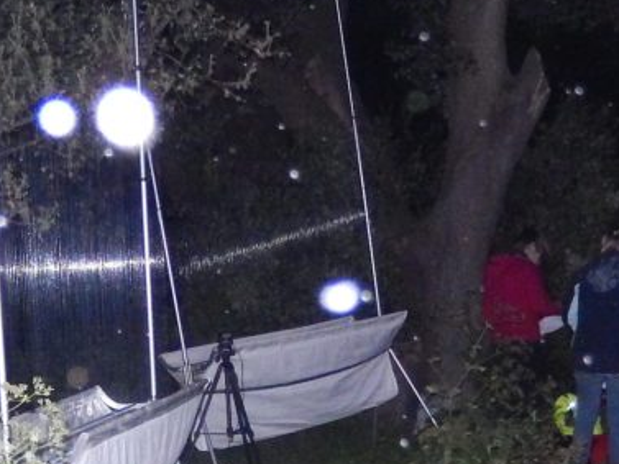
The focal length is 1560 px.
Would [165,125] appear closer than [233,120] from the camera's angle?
Yes

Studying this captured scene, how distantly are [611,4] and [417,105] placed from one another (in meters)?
2.19

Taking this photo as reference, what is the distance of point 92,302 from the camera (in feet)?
22.1

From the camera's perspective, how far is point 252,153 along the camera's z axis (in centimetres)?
1267

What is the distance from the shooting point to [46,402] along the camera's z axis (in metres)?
4.75

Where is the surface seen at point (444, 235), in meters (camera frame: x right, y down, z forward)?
(0.98, 0.02, 11.37)

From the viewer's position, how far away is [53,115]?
7.11 meters

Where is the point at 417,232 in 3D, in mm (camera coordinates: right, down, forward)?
(808, 0, 11621)

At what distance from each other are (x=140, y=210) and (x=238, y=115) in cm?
543

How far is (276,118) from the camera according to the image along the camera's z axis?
12.7 meters

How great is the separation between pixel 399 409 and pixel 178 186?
8.31 ft

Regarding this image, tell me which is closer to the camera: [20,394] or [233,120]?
[20,394]

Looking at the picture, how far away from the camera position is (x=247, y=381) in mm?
8734

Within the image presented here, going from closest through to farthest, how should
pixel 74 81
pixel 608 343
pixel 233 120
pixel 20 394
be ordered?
pixel 20 394 < pixel 74 81 < pixel 608 343 < pixel 233 120

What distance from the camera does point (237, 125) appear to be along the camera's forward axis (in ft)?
41.3

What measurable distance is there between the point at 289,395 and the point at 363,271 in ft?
10.1

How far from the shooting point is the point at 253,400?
9029 mm

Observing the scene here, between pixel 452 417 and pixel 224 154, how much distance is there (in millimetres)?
4664

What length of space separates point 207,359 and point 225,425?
1.83 ft

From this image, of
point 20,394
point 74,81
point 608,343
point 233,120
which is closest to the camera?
point 20,394

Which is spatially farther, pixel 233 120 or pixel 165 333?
pixel 233 120

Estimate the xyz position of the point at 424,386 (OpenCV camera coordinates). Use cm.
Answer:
(82, 111, 1118)

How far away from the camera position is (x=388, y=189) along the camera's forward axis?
475 inches
